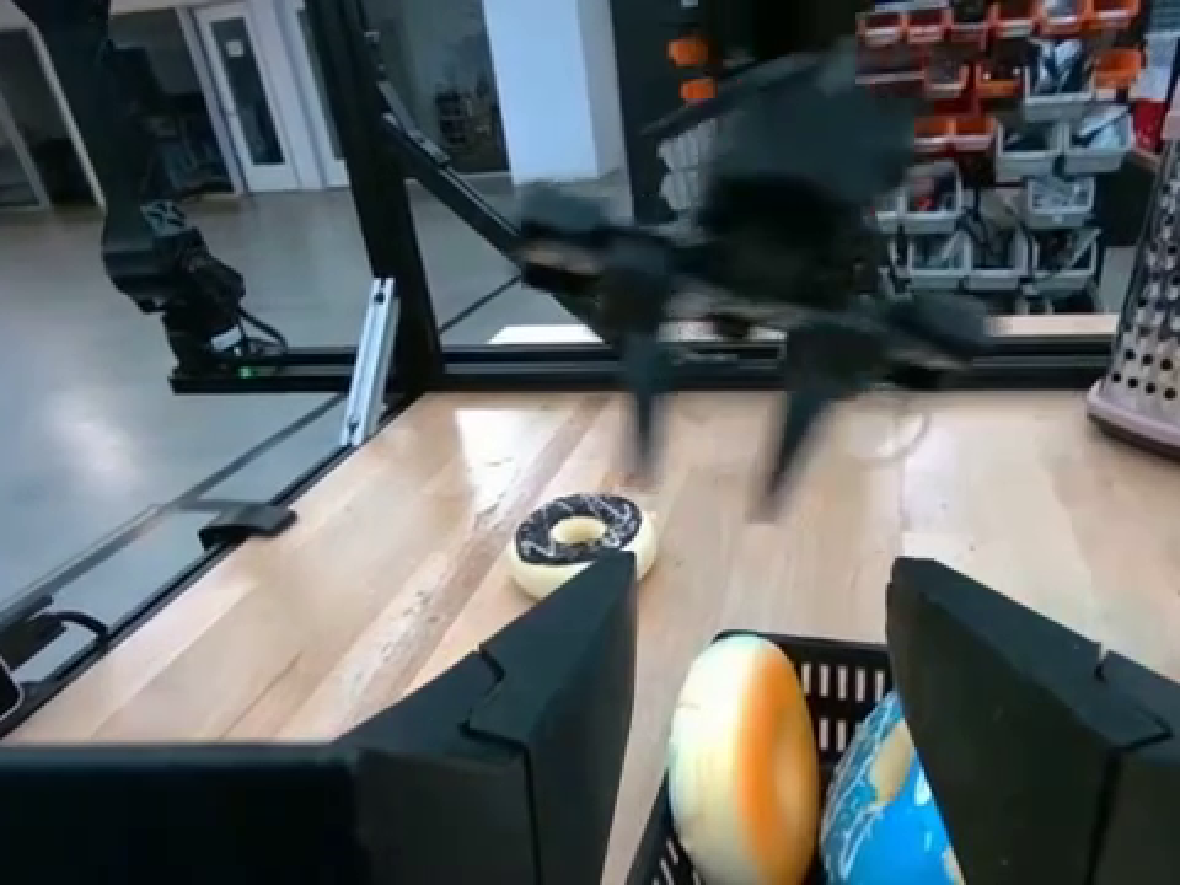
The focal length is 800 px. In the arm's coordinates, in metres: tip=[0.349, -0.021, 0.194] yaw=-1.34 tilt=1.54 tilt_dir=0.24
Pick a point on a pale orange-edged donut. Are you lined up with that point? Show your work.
Pale orange-edged donut: at (738, 785)
Going straight down, the gripper lands: below the image
Gap right in the image: about -0.001 m
Gap up in the image: about 0.091 m
Image right, in the arm's axes = (cos(yaw), sin(yaw)) = (cos(-1.34), sin(-1.34)) = (0.229, -0.973)
Image up, in the arm's axes = (-sin(yaw), cos(yaw)) = (0.973, 0.229)
Move = gap right * image right + gap up * image up = -0.001 * (0.229, -0.973) + 0.091 * (0.973, 0.229) = (0.088, 0.022) m
New position = tip + move = (0.349, -0.021) + (0.088, 0.022) = (0.437, 0.001) m
Length of the move = sqrt(0.088^2 + 0.022^2) = 0.091 m
Lined up (within 0.02 m)? 0.091 >= 0.02, so no
